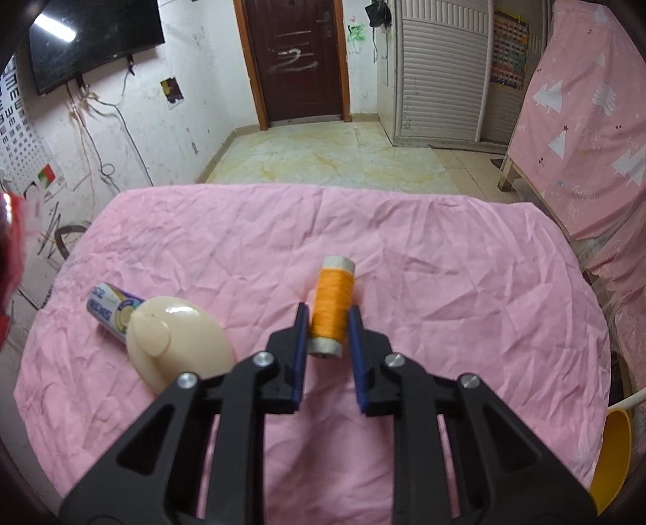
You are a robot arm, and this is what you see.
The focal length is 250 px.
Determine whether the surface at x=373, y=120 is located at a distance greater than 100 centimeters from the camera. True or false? true
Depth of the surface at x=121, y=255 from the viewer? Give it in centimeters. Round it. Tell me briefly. The surface at x=121, y=255 sits 19 centimeters from the camera.
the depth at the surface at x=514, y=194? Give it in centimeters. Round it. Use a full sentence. In camera coordinates, the surface at x=514, y=194 has a depth of 134 centimeters.
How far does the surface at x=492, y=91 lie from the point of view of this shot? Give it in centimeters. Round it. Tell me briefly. The surface at x=492, y=91 is at a depth of 132 centimeters.
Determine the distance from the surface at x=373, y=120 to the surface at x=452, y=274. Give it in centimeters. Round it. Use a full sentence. The actual distance between the surface at x=373, y=120 and the surface at x=452, y=274 is close to 245 centimeters.
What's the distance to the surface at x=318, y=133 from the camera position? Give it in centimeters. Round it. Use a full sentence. The camera sees the surface at x=318, y=133 at a depth of 204 centimeters.
